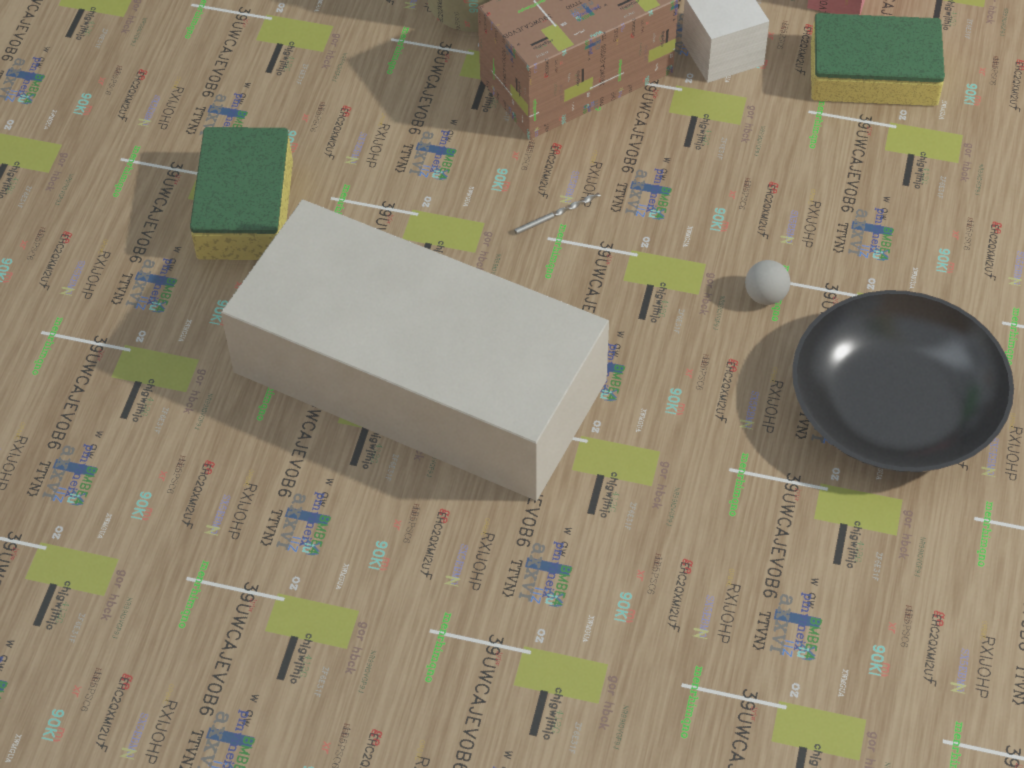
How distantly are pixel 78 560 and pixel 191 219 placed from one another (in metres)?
0.250

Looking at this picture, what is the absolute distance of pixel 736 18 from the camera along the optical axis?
58.78 inches

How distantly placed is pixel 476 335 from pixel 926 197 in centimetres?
35.7

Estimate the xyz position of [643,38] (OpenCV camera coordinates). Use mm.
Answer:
(92, -243, 1475)

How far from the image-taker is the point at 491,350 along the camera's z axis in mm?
1304

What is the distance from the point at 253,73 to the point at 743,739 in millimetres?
621

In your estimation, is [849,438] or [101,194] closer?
[849,438]

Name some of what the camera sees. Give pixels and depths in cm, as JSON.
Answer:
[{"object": "cube", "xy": [724, 36], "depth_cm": 148.5}]

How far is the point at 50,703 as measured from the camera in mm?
1246

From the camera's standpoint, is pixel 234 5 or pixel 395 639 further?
pixel 234 5

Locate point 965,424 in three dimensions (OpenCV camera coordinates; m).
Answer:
(0.290, 0.026, 1.341)

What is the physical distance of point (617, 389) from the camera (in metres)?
1.369

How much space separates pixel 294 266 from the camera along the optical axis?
1343 mm

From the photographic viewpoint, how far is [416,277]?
4.387 feet

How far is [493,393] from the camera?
1.286 m

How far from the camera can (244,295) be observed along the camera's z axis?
1331 millimetres

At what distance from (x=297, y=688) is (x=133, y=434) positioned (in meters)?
0.216

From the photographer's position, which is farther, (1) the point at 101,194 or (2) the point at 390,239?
(1) the point at 101,194
